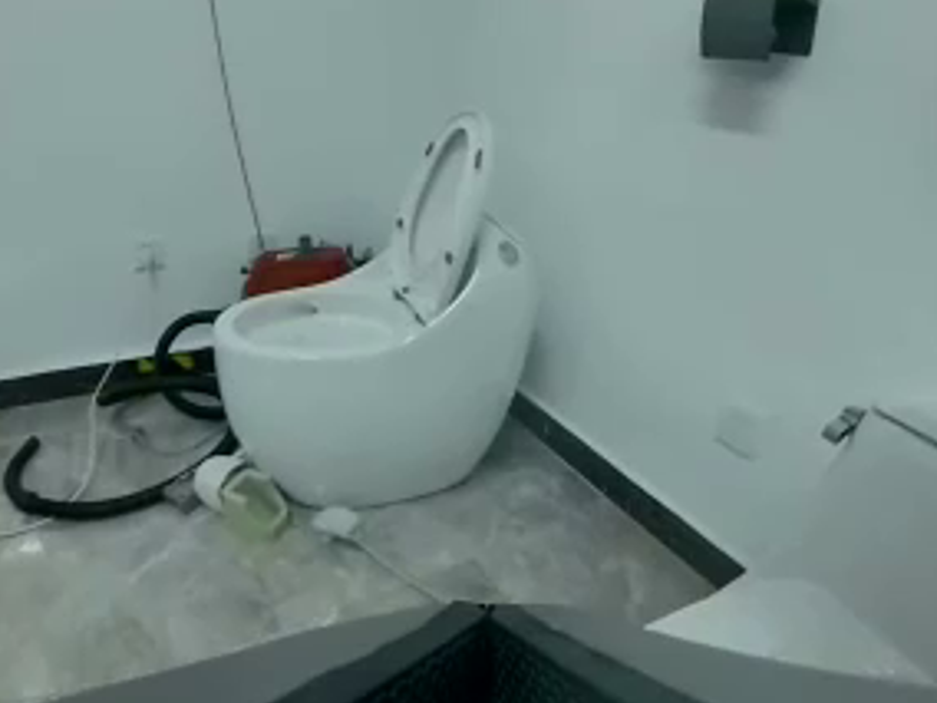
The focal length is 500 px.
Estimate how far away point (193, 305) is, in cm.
145.9
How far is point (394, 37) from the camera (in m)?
1.43
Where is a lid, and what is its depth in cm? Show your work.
Location: (414, 255)
Edges: (416, 310), (464, 115)
Apparent size = sqrt((464 - 416)**2 + (310 - 115)**2) = 201 px
Actual size ~ 42.8 cm
Distance from the camera = focal length * actual size / apparent size = 500 * 42.8 / 201 = 106.5 cm
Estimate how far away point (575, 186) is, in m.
1.16
